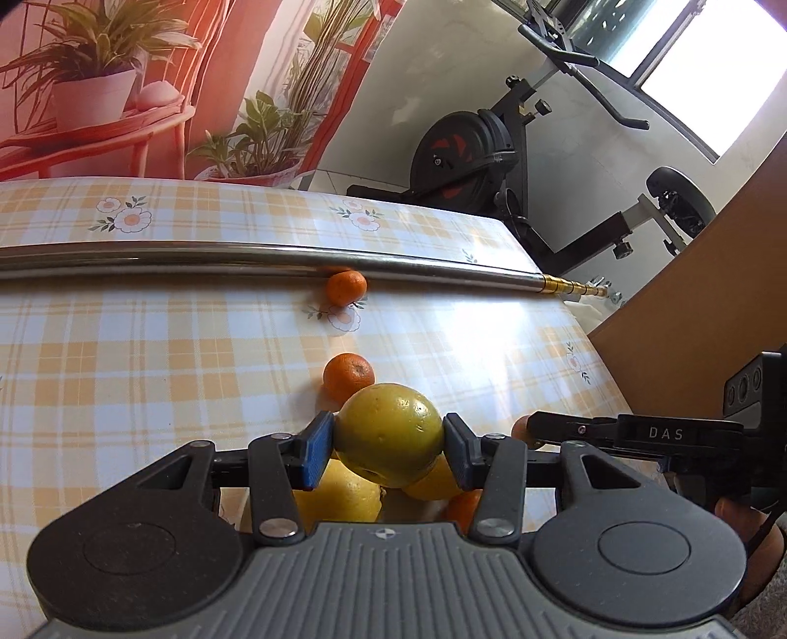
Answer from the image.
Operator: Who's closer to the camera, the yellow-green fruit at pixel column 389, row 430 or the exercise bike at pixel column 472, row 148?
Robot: The yellow-green fruit
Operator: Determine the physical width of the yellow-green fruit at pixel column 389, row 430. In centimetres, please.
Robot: 4.2 centimetres
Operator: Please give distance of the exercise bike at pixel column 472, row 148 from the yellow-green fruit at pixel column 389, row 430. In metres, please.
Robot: 1.235 metres
